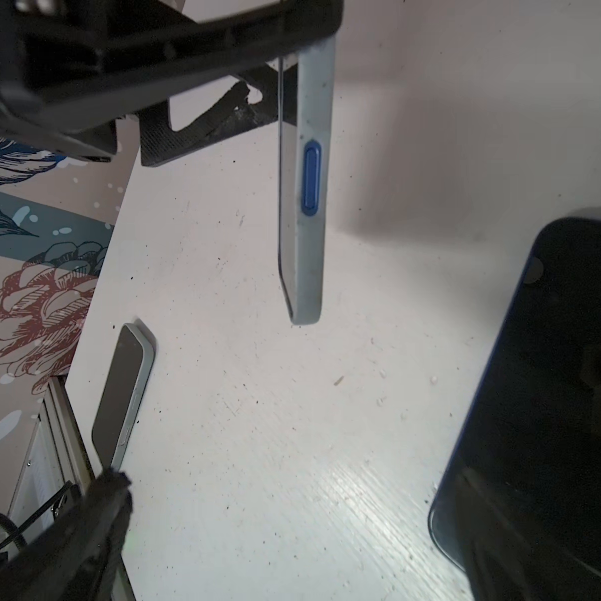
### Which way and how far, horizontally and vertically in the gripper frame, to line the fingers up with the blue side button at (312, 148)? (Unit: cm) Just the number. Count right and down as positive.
0.7, -7.9

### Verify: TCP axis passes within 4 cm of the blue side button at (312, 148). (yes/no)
no

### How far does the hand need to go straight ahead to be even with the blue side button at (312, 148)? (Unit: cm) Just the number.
4.8

